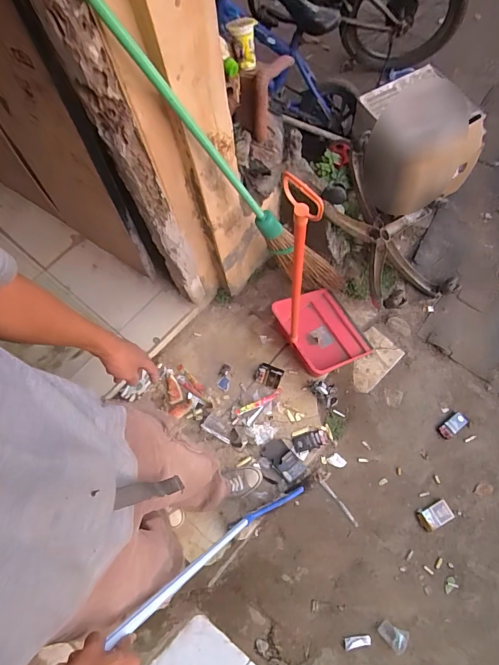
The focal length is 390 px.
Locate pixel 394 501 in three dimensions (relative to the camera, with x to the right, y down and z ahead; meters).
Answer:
(0.497, 0.584, 1.204)

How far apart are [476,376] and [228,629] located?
3.946ft

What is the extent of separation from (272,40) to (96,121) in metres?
0.935

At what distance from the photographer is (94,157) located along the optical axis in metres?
1.059

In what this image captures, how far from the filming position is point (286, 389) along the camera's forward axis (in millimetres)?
1360

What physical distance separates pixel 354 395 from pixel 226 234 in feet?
2.284

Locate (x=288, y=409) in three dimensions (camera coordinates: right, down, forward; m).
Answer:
(0.145, 0.285, 1.333)

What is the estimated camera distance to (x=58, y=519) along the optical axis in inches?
12.99

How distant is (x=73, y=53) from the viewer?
73.0 centimetres

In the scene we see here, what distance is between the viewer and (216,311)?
151.5cm

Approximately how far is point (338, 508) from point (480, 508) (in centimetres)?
48.1

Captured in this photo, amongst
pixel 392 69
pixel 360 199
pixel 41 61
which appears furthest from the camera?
pixel 392 69

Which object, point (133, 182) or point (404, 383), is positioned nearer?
point (133, 182)

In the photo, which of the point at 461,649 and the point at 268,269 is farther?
the point at 268,269

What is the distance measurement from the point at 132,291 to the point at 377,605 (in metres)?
1.377

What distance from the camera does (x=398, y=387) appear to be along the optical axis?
52.80 inches

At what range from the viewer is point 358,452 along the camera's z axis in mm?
1275

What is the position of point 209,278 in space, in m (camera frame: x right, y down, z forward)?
(-0.132, -0.171, 1.440)

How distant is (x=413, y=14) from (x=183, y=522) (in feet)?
6.714

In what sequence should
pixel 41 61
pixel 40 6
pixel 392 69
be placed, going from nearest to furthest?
1. pixel 40 6
2. pixel 41 61
3. pixel 392 69

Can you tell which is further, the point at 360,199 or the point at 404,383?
the point at 360,199

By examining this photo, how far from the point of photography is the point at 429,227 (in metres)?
1.532

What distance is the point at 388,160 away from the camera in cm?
143.4
